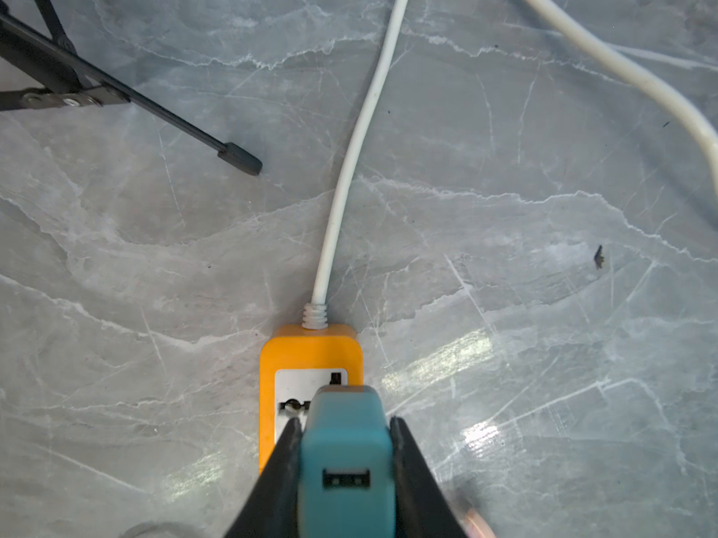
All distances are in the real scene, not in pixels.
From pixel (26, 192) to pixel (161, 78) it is 0.10 m.
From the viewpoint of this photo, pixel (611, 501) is 0.18 m away.
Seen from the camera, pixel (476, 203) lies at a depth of 0.18 m.
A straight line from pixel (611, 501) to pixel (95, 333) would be 0.31 m long.
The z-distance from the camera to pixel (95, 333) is 0.16 m.
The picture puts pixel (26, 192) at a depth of 0.16 m.
